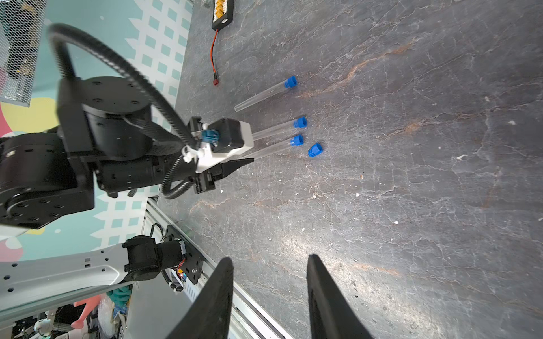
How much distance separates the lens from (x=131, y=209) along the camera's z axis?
71.0 centimetres

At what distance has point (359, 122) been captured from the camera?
275 millimetres

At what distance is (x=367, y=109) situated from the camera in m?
0.271

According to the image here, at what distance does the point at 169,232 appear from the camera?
58.7 cm

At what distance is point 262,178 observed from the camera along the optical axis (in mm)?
380

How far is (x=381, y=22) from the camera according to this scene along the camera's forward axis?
0.270 metres

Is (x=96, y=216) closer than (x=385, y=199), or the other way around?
(x=385, y=199)

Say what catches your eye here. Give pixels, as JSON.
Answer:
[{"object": "ribbed black hose", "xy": [123, 67]}]

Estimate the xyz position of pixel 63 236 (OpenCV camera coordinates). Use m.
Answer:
(-0.628, 0.207, 0.585)

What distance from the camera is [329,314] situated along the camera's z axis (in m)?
0.062

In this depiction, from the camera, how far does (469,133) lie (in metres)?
0.204

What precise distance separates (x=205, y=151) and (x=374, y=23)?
0.295m

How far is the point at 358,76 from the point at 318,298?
0.964 feet

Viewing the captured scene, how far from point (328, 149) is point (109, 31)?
2.402 ft

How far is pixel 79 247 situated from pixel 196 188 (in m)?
0.643

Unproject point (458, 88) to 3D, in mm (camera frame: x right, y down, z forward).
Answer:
(215, -79, 213)

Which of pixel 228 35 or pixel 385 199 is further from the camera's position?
pixel 228 35

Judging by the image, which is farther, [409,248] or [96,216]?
[96,216]
